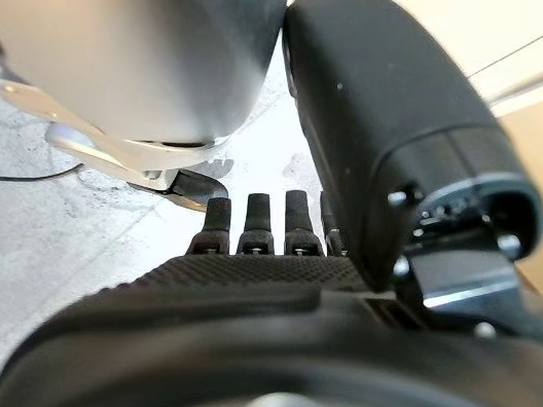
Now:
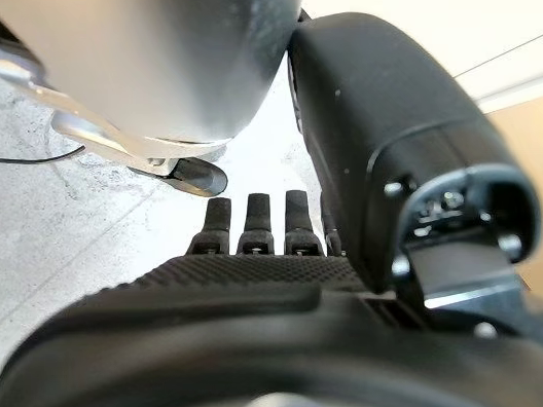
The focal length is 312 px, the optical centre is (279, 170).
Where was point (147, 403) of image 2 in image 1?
on the gripper
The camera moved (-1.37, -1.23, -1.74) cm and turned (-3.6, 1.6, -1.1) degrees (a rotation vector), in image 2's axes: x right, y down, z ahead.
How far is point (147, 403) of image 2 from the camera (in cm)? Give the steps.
Match in image 1: it moves with the camera, so can't triangulate
Estimated depth: about 3.9 cm
